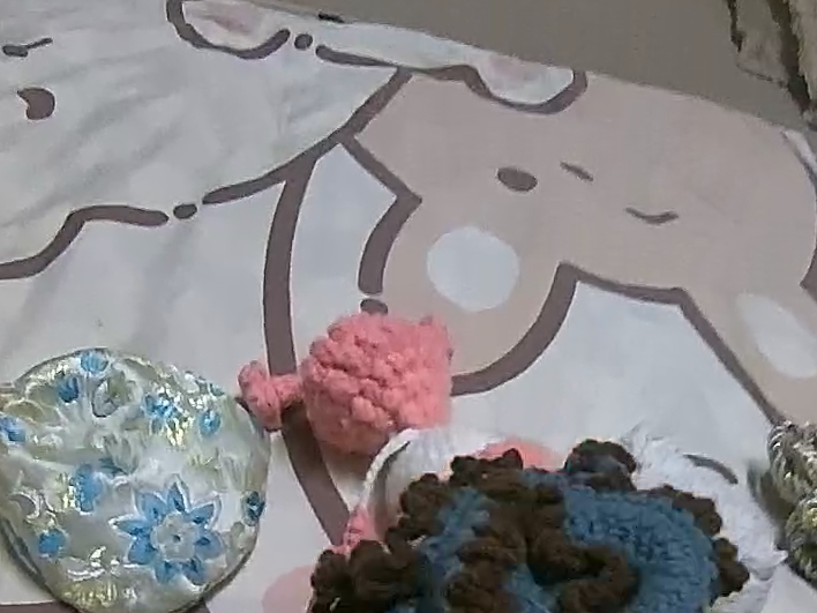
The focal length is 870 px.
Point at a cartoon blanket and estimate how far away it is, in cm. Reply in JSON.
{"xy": [173, 176], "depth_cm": 39.2}
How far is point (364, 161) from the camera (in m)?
0.44
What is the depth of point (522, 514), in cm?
14.1
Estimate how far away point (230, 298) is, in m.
0.34
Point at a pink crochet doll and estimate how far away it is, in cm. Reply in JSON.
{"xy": [373, 379], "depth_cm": 28.0}
